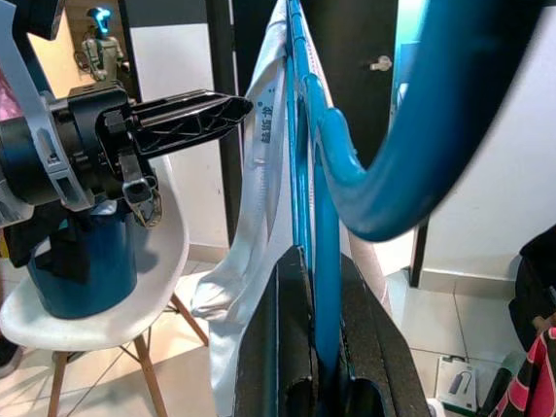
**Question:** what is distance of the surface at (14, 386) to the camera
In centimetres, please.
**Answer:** Around 113.6 centimetres.

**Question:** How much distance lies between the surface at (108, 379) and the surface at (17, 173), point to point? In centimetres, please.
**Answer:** Around 114.3 centimetres.

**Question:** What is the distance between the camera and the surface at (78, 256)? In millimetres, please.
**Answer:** Around 828 millimetres.

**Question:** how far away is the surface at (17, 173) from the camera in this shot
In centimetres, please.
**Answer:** Around 19.4 centimetres.

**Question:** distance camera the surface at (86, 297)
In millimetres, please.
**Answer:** Around 866 millimetres.

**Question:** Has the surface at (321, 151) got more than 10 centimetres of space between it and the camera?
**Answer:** No.

